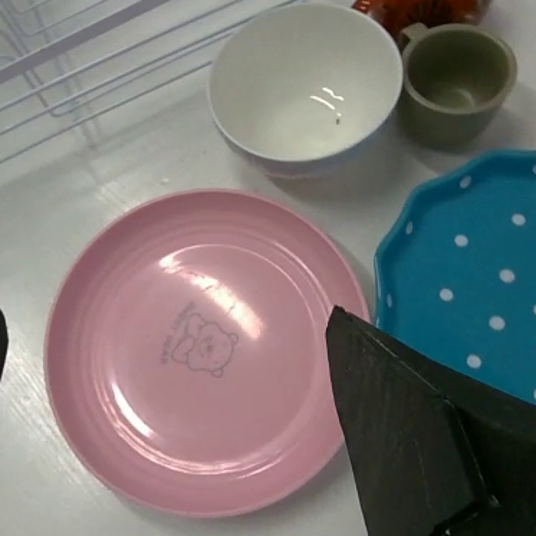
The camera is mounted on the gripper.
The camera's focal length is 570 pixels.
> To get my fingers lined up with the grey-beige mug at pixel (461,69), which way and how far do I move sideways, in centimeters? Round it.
right: 18 centimeters
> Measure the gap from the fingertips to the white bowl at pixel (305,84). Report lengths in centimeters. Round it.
29 centimeters
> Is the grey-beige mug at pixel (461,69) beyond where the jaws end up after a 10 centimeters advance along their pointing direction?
yep
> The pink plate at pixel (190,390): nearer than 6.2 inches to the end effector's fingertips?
nope
